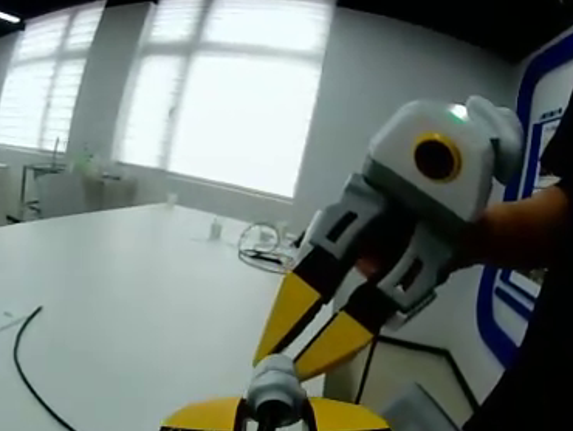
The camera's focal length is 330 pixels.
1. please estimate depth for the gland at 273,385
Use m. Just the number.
0.11
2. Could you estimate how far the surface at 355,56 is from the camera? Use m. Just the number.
2.29
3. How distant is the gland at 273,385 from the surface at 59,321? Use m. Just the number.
0.60
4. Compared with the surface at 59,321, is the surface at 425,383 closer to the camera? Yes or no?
no
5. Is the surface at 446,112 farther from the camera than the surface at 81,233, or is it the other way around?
surface at 81,233
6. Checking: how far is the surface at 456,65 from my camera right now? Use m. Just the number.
2.14
